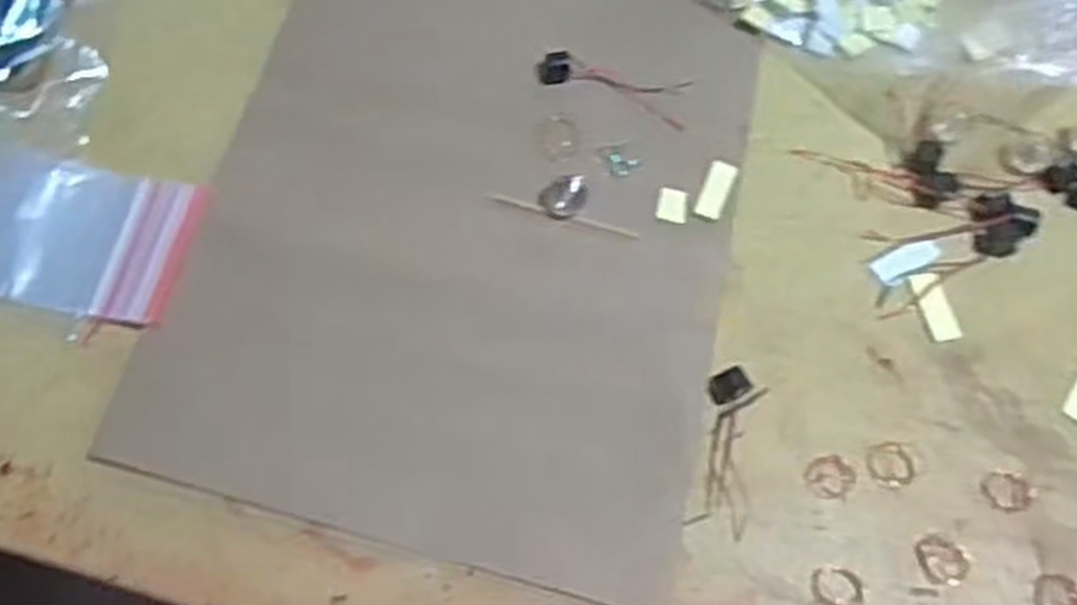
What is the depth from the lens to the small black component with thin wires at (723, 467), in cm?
35.9
